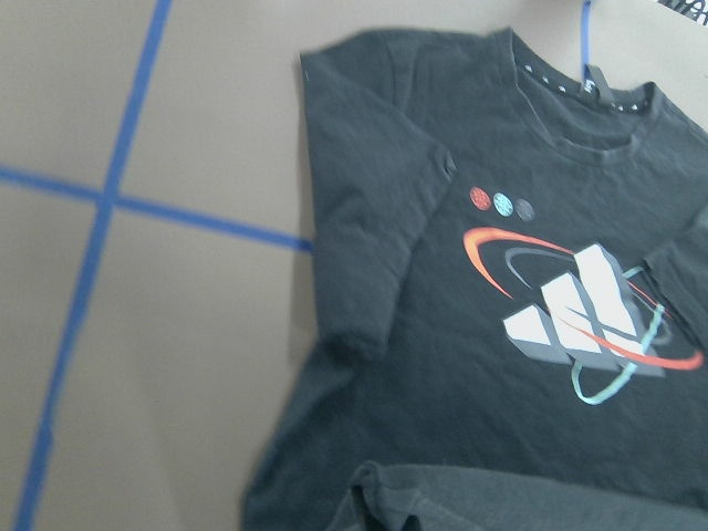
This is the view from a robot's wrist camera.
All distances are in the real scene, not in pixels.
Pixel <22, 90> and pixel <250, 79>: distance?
15.4cm.

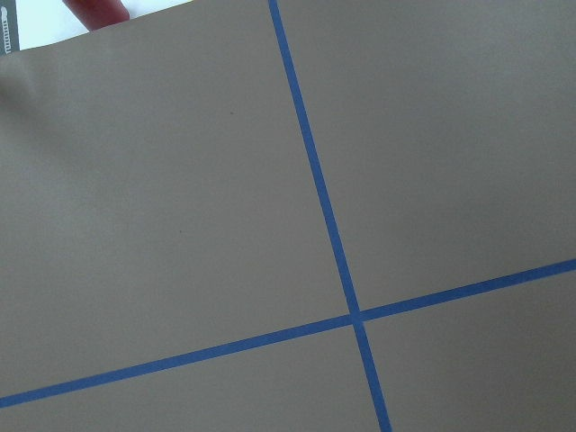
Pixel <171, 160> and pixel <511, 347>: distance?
38.8cm.

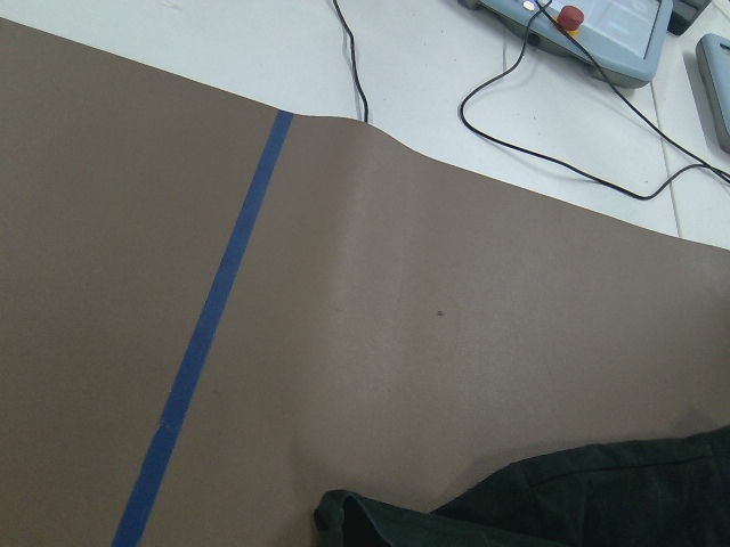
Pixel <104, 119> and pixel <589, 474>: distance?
33.3cm.

